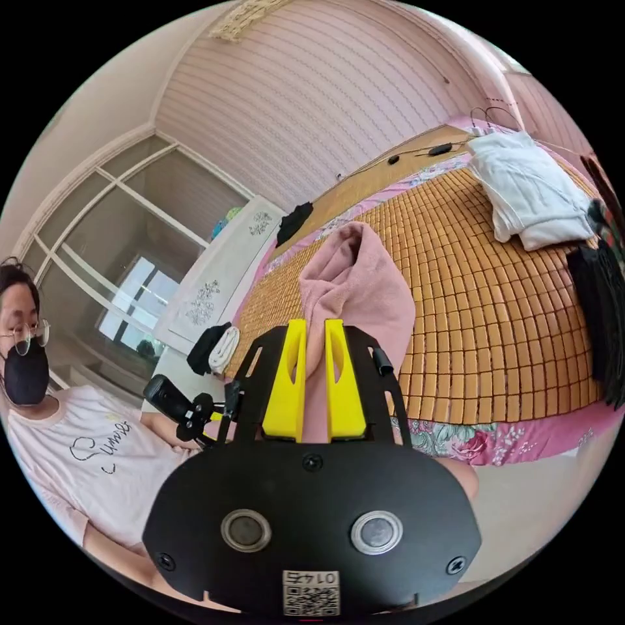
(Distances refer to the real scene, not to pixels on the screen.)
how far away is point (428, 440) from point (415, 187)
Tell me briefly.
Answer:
771 mm
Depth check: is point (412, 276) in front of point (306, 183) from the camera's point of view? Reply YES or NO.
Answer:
YES
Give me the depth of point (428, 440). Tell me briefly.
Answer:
Somewhere near 200 mm.
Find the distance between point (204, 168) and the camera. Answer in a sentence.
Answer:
The camera is 1322 mm from point (204, 168).
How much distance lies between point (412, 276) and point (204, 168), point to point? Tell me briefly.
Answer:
~2226 mm
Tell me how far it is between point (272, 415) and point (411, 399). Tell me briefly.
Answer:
About 264 mm.
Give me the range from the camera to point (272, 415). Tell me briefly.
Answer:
Estimated at 62 mm.
